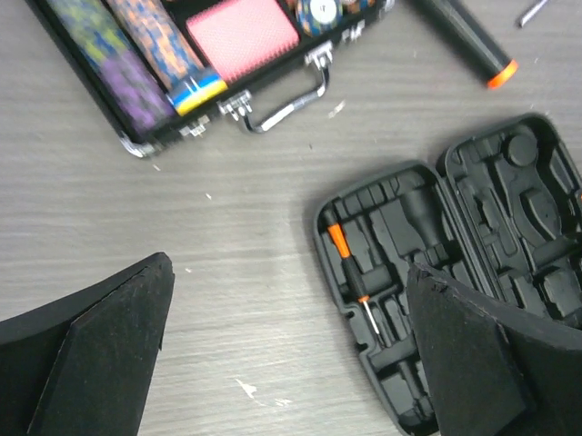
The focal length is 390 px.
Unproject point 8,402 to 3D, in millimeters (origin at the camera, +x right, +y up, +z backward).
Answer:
(-47, -31, -65)

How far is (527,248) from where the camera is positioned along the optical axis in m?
0.421

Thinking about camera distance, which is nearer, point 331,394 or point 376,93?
point 331,394

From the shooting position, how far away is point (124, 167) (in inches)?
14.59

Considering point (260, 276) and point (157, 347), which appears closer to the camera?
point (157, 347)

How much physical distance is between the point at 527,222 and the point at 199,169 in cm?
35.5

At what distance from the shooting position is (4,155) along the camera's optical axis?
0.354m

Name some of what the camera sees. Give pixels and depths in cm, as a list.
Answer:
- small orange-and-black screwdriver (348, 268): 37.2 cm

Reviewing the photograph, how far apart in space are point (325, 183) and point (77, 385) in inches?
13.21

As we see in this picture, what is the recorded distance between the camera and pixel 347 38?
387mm

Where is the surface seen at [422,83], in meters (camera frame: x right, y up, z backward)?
(0.145, 0.149, -0.429)

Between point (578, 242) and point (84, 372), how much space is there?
50.4cm

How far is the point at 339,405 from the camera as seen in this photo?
1.275 ft

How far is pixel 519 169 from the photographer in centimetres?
42.8

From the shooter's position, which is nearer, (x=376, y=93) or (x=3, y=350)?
(x=3, y=350)

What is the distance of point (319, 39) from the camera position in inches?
14.62

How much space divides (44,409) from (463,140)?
16.11 inches

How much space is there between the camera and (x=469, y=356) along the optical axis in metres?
0.095
